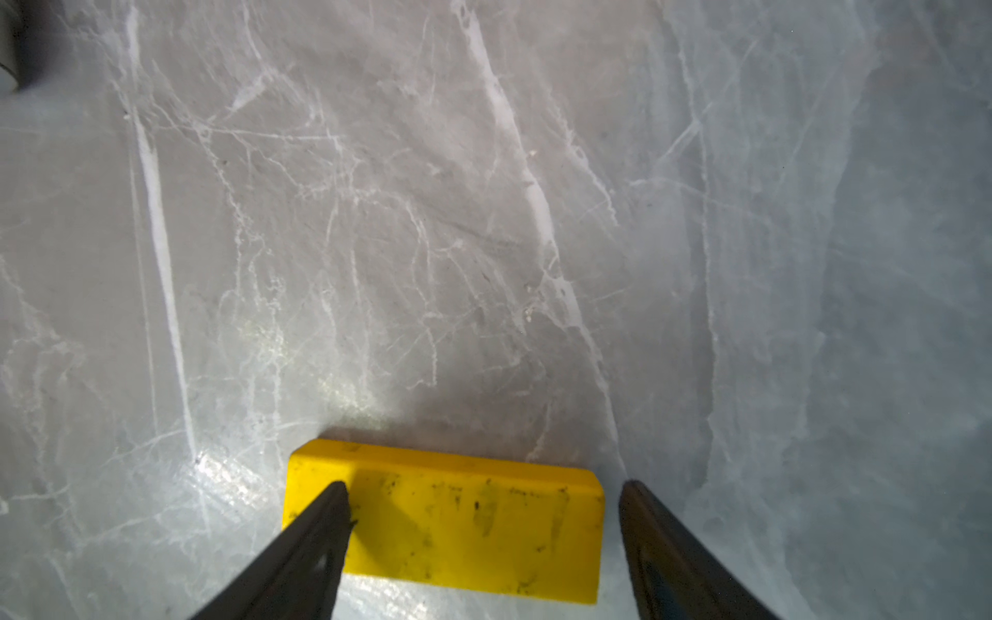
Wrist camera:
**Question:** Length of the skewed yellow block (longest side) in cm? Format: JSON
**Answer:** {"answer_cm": 8.9}

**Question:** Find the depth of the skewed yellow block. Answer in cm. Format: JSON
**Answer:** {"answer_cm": 9.7}

